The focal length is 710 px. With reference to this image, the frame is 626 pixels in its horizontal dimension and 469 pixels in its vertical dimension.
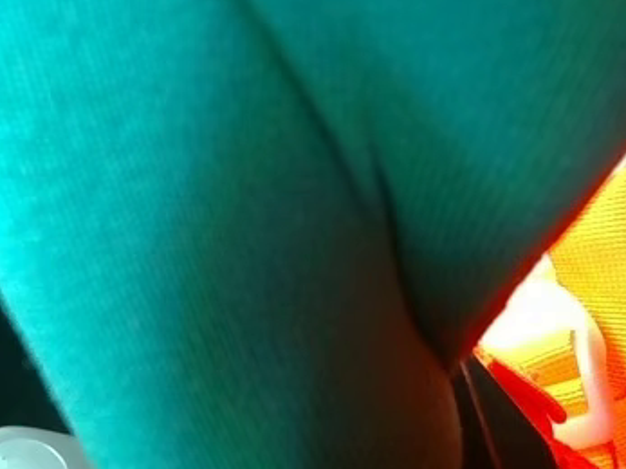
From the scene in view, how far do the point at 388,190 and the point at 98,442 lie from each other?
0.032 m

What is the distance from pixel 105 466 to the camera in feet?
0.193

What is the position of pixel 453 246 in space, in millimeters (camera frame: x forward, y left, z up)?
(57, -11, -1)

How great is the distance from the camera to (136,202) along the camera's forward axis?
0.053 m

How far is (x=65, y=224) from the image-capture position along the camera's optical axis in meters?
0.054

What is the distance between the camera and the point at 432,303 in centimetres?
6.0

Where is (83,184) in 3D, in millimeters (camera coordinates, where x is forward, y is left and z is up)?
(53, 17, 4)

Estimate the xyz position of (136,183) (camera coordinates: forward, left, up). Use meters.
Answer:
(0.053, 0.013, 0.004)

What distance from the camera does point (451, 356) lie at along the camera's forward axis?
0.063 m

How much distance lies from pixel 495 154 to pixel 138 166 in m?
0.027

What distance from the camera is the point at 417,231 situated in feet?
0.187

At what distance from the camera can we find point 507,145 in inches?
2.11

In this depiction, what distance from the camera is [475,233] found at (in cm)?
5.6

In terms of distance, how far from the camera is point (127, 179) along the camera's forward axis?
0.053 metres

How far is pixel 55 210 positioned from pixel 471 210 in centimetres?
3.2
